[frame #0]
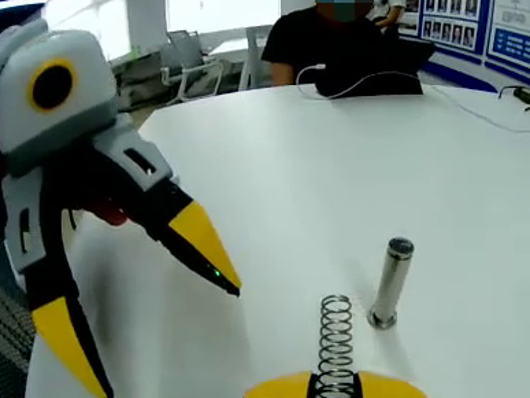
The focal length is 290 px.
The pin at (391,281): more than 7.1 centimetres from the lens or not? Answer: Yes
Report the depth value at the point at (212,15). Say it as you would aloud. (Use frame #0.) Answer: Three hundred seventy centimetres
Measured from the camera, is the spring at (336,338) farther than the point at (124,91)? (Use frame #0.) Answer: No
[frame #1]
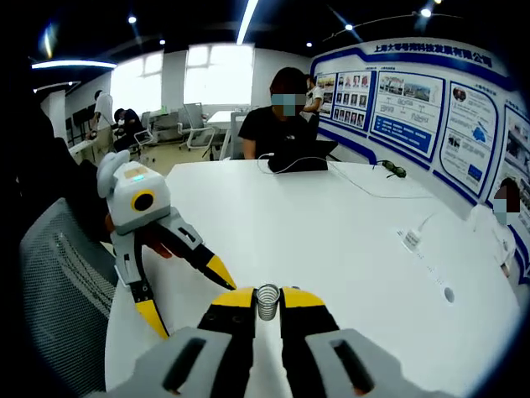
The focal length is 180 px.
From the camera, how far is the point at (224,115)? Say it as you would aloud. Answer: Two hundred forty-six centimetres
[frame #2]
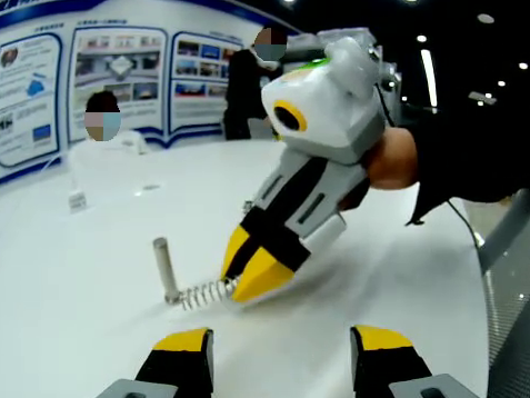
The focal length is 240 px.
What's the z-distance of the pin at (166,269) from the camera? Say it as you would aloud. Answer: Sixteen centimetres
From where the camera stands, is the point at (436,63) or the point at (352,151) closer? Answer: The point at (352,151)
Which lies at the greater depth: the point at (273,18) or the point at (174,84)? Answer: The point at (273,18)
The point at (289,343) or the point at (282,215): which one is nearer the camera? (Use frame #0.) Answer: The point at (289,343)
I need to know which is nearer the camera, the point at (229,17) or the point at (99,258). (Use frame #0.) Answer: The point at (99,258)
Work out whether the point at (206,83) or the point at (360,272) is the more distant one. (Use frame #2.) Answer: The point at (206,83)
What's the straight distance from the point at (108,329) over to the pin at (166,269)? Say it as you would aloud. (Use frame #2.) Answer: Eight centimetres
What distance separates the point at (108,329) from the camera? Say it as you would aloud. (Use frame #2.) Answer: Thirteen centimetres
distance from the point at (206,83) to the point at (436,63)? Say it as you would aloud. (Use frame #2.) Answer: Three hundred fifty centimetres
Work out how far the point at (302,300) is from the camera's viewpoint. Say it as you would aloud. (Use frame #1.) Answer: Nine centimetres
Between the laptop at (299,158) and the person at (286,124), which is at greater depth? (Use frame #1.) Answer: The person
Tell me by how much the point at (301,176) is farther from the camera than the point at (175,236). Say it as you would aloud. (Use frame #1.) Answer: Thirty-eight centimetres
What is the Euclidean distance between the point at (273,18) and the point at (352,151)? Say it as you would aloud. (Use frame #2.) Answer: Three hundred forty-six centimetres
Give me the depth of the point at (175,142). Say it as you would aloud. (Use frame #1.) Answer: Three hundred eighty-six centimetres
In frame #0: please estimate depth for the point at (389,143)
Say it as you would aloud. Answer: Thirty-two centimetres
